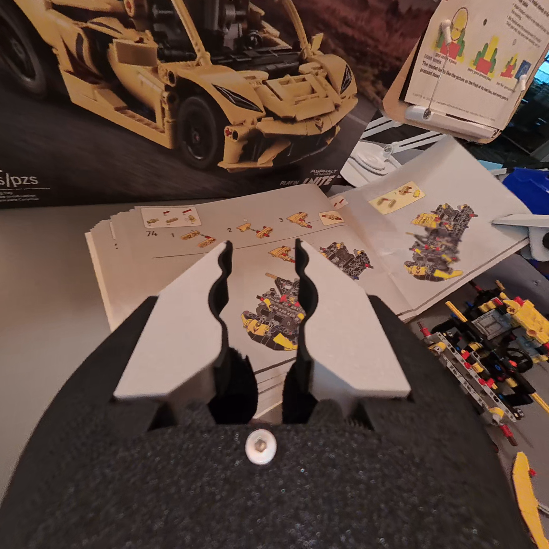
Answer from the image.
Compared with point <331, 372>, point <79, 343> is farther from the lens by 0.100 metres.
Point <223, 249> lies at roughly 0.121 metres from the camera.
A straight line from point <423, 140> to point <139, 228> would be 0.539 metres long.
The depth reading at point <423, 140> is 0.504 metres.
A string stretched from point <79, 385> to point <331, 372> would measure 0.063 metres.
